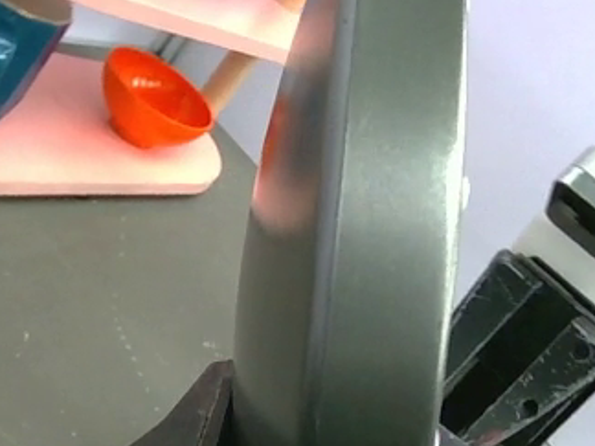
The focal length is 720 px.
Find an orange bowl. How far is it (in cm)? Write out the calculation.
Location: (151, 116)
Endpoints: (105, 65), (191, 140)
Apparent span = √((191 − 105)² + (140 − 65)²) = 114 px
Physical span ≈ 9.9 cm
Distance from the camera = focal length × physical span ÷ apparent span = 720 × 9.9 ÷ 114 = 62.5 cm
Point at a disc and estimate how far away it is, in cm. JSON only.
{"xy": [348, 278], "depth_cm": 7.1}
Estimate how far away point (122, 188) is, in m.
0.63
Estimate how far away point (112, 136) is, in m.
0.67
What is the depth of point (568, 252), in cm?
31.0
